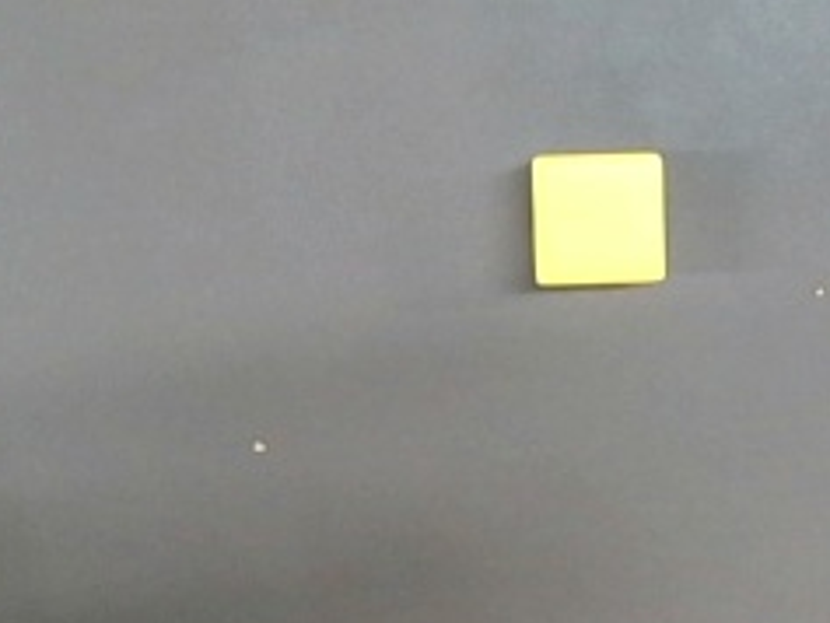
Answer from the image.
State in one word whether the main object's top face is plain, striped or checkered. Plain
Could you tell me whether the yellow block at column 600, row 218 would fit into a gap 4cm wide? Answer in JSON. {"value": false}
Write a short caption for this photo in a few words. Yellow block on a gray surface
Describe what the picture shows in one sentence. A yellow square block with slightly rounded corners sits on a plain gray surface with a couple of tiny pale specks.
